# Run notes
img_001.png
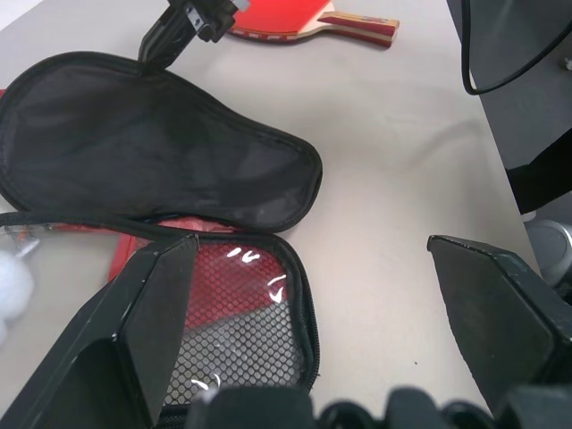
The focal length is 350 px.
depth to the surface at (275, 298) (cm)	24.2
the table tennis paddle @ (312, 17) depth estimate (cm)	45.7
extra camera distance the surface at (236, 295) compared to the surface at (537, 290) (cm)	17.7
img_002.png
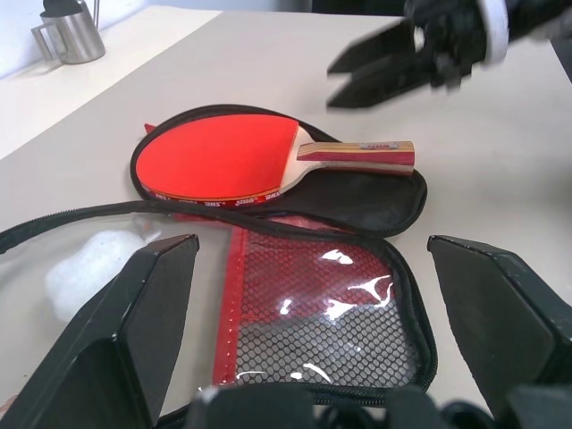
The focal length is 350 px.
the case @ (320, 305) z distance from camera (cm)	22.0
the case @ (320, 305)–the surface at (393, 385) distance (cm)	6.0
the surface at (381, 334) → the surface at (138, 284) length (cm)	17.2
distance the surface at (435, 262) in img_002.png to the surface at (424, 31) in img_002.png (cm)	18.2
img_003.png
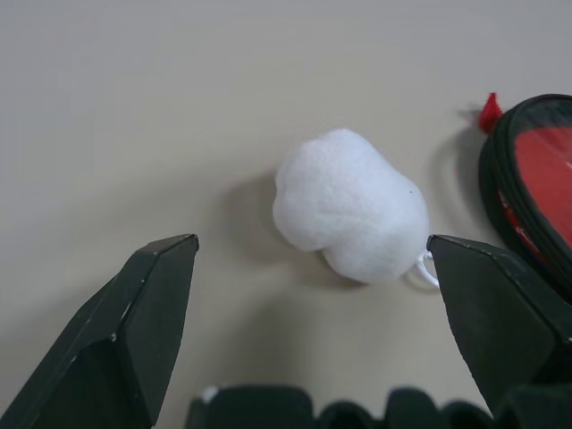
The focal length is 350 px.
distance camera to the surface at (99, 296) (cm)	6.6
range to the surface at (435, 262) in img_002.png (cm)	10.1
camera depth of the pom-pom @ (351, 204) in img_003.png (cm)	11.8
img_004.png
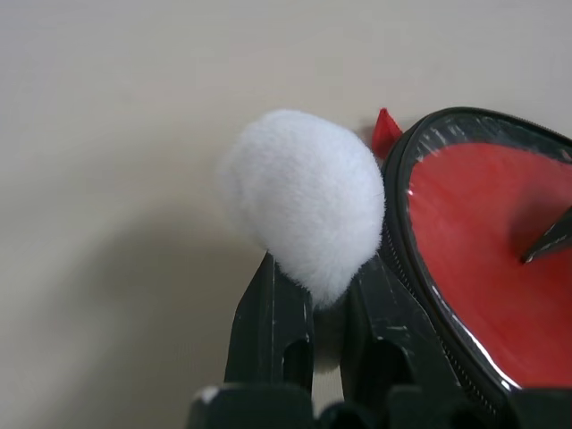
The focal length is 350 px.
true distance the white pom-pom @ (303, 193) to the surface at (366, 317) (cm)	2.5
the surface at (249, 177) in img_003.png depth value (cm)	15.4
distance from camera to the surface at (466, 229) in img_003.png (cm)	17.0
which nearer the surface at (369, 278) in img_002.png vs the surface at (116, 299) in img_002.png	surface at (116, 299) in img_002.png
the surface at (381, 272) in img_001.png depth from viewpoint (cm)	25.2
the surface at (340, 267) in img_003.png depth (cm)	12.7
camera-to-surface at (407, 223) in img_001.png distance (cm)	27.6
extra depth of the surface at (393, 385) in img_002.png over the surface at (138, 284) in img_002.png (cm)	11.9
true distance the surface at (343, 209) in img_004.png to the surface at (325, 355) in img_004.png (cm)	3.0
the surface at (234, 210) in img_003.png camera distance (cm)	14.4
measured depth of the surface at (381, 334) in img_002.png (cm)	20.6
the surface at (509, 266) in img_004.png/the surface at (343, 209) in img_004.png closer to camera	surface at (343, 209) in img_004.png
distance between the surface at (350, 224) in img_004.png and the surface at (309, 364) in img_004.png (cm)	2.6
